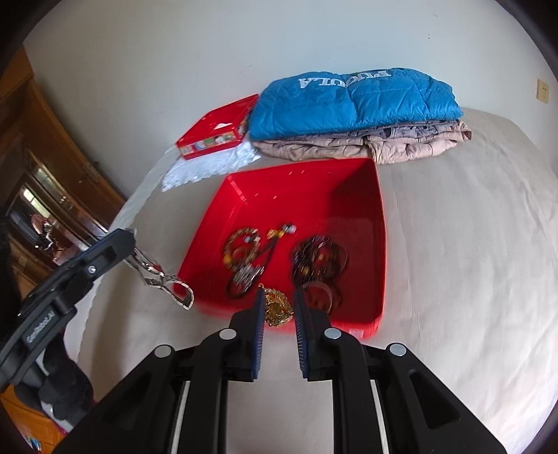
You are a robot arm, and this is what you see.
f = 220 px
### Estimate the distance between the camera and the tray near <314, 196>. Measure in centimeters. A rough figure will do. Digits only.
35

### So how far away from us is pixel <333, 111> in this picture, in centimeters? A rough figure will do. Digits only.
35

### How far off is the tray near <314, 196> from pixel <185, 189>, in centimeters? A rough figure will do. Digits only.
36

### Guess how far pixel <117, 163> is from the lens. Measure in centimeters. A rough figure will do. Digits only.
106

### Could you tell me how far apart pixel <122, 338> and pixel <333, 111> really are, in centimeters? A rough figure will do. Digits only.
62

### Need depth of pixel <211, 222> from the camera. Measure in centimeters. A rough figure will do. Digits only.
33

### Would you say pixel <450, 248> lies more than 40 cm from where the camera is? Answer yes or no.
no

